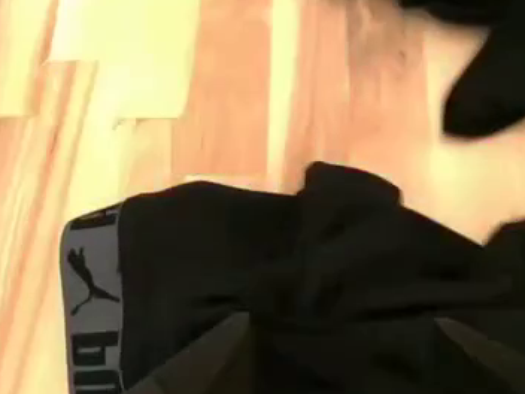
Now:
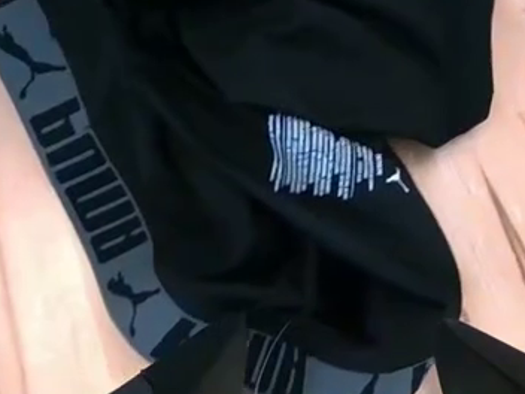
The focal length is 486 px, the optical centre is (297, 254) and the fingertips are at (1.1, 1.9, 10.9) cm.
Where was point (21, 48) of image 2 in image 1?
[88, 272]
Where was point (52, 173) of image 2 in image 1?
[73, 391]
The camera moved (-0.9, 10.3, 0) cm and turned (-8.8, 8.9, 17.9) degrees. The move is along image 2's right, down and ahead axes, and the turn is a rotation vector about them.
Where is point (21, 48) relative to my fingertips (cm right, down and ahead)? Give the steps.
In image 1: (88, 272)
Lens distortion: small
Corrected for the turn = (88, 272) rotated by (8.8, -8.9, -17.9) degrees = (-1, 278)
Disparity in y = 278 - 48 = 230 px
Pixels from centre = 278 - 254 = 24 px
Depth = (focal length * move down - pixels from centre * move ahead) / disparity = (486 * 10.3 - 24 * 0) / 230 = (5005.8 - 0) / 230 = 5005.8 / 230 = 21.8 cm
Right of the camera ~ -12.6 cm
Down from the camera ~ -9.4 cm
Offset = (right, down, depth) - fingertips = (-12.6, -9.4, 21.8) - (1.1, 1.9, 10.9) = (-13.7, -11.3, 10.9) cm
Between the fingers? no
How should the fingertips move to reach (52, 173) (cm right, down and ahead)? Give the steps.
In image 1: (73, 391)
Lens distortion: small
Corrected for the turn = (73, 391) rotated by (8.8, -8.9, -17.9) degrees = (33, 397)
Disparity in y = 397 - 173 = 224 px
Pixels from centre = 397 - 254 = 143 px
Depth = (focal length * move down - pixels from centre * move ahead) / disparity = (486 * 10.3 - 143 * 0) / 224 = (5005.8 - 0) / 224 = 5005.8 / 224 = 22.3 cm
Right of the camera = (x - centre x) * depth / focal length = (52 - 297) * 22.3 / 486 = -11.2 cm
Down from the camera = (y - centre y) * depth / focal length = (173 - 254) * 22.3 / 486 = -3.7 cm
Offset = (right, down, depth) - fingertips = (-11.2, -3.7, 22.3) - (1.1, 1.9, 10.9) = (-12.3, -5.6, 11.4) cm
Between the fingers? no
